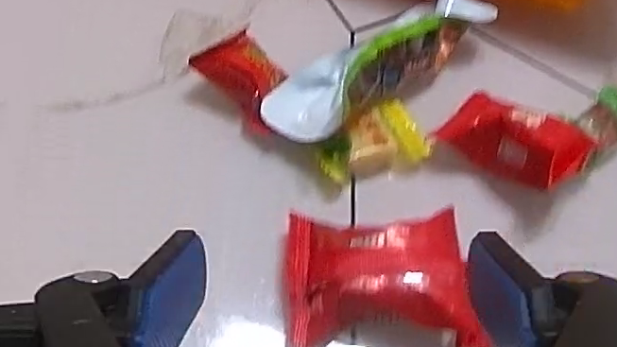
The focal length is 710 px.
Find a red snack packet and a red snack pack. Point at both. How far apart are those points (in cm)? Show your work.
Red snack packet: pixel (517, 143), depth ~ 27.3 cm
Red snack pack: pixel (233, 66), depth ~ 28.6 cm
Gap in the image plane ~ 11.8 cm
Depth gap = 28.6 - 27.3 = 1.3 cm
Distance = sqrt(gap in the image plane**2 + depth gap**2) = sqrt(11.8**2 + 1.3**2) = 11.9 cm
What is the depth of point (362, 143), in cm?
28.0
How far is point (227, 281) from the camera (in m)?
0.251
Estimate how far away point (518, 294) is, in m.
0.102
